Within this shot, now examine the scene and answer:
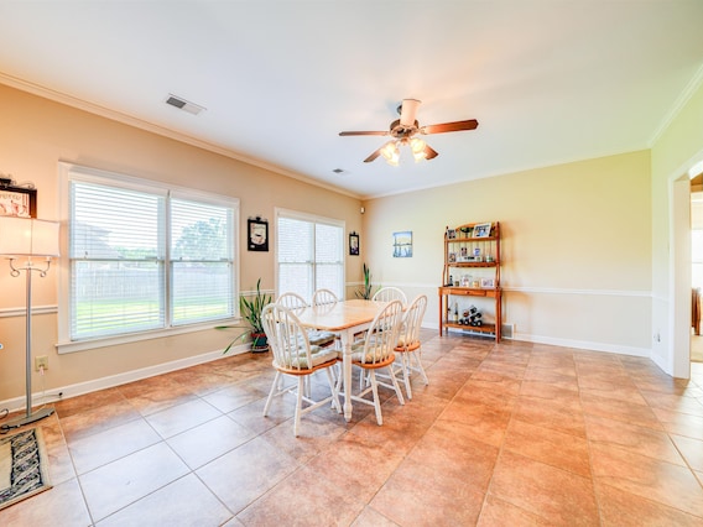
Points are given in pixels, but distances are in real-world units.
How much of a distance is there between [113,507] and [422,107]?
3.70 m

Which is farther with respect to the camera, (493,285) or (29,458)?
(493,285)

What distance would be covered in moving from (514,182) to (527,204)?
16.9 inches

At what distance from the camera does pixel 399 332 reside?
2.70 metres

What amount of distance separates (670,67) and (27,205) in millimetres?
5497

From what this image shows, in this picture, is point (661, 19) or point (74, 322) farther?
point (74, 322)

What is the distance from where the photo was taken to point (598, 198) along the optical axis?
4400mm

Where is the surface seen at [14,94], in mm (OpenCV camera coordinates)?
(-2920, -1458, 2375)

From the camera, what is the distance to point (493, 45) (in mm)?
2141

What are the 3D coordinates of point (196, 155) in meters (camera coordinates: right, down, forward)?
(-1.99, -1.37, 3.63)

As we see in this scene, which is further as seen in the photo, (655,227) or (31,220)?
(655,227)

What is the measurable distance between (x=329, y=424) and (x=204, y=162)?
3.41 meters

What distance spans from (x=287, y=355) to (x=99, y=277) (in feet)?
7.23

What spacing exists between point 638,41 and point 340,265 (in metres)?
4.73

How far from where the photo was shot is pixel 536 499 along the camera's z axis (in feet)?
5.35

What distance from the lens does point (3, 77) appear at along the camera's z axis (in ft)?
7.52

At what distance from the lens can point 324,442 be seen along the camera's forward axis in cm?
207

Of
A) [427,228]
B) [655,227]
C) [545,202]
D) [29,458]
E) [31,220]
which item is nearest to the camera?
[29,458]

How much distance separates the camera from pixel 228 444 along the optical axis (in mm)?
2006

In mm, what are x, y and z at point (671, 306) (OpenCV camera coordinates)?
(3497, 471, 3459)

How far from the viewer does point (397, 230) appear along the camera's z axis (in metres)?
6.19

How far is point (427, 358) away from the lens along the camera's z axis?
157 inches

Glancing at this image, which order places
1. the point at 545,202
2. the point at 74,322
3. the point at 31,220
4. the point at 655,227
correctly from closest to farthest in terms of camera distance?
the point at 31,220, the point at 74,322, the point at 655,227, the point at 545,202
